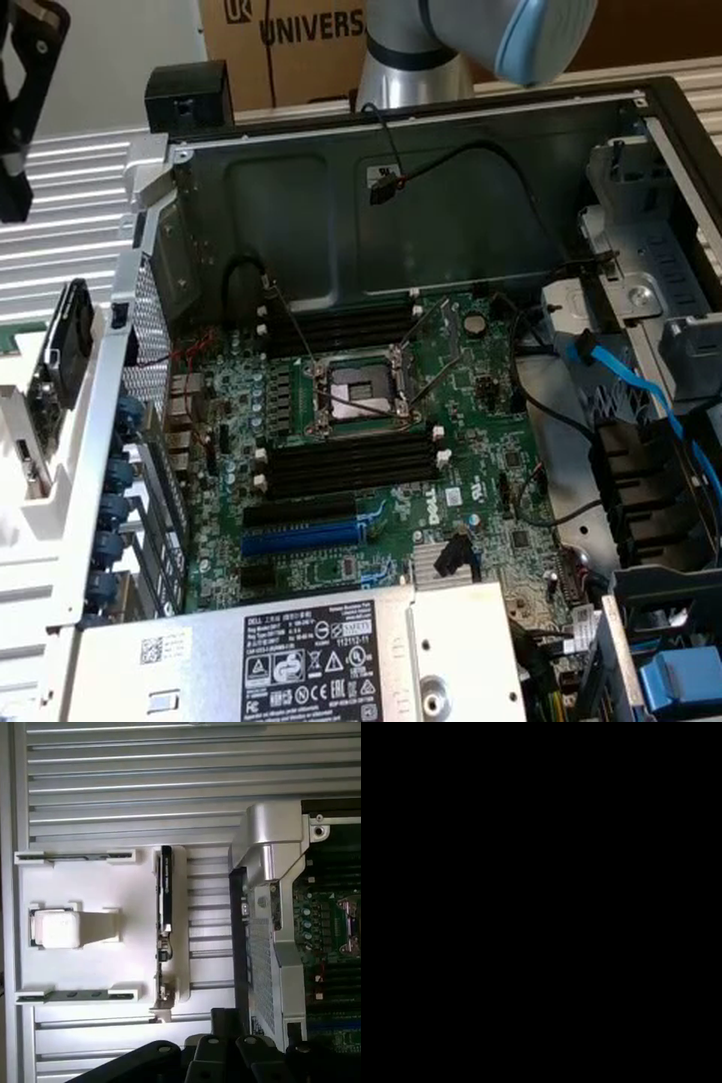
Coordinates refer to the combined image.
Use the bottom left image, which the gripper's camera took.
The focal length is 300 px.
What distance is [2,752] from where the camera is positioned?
40.7 centimetres

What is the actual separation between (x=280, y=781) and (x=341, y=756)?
0.087m

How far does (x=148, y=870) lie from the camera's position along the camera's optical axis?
0.377 m

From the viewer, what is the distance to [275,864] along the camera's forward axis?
210mm

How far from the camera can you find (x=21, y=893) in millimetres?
396

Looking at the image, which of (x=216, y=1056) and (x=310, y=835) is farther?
(x=310, y=835)

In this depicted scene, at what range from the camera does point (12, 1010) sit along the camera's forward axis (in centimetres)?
38.8

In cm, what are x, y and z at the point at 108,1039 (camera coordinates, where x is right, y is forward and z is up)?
(-9.1, 37.9, -17.4)

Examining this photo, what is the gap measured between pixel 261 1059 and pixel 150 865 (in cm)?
30.9

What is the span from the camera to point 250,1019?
352mm

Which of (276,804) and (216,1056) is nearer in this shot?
(216,1056)

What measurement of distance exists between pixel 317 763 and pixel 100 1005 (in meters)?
0.422

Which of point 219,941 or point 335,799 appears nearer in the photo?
point 335,799

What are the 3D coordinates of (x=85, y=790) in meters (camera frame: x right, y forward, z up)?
(-0.125, 0.400, 0.148)

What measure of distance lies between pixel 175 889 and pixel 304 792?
0.695 feet

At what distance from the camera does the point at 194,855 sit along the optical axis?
386mm

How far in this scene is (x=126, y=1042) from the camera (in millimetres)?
377
